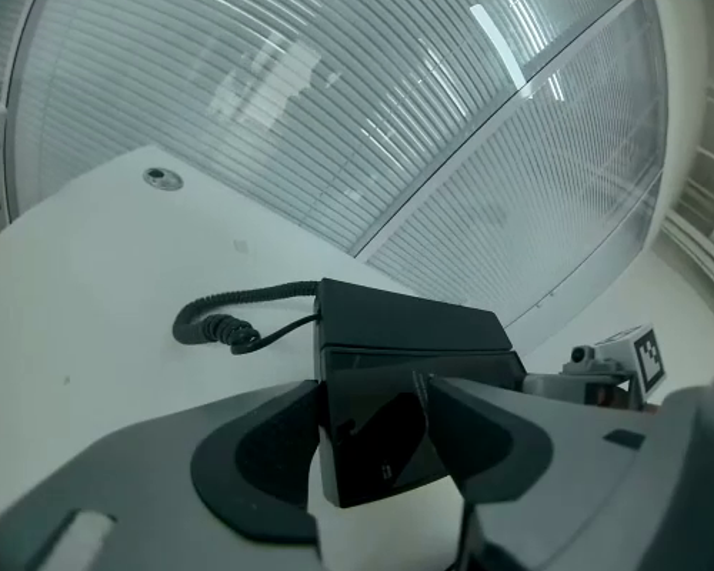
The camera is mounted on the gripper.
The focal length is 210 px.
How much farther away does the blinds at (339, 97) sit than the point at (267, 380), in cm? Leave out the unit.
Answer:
12.3
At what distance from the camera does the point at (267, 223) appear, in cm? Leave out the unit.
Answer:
38.8
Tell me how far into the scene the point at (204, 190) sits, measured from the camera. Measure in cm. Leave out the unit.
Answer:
31.3
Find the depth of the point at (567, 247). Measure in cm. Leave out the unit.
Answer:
74.4
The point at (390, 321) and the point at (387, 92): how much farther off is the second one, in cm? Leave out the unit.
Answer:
21.5
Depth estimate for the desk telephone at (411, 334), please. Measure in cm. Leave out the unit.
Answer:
11.7
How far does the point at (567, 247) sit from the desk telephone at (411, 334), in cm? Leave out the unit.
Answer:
115.8
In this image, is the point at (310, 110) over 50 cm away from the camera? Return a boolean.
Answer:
False
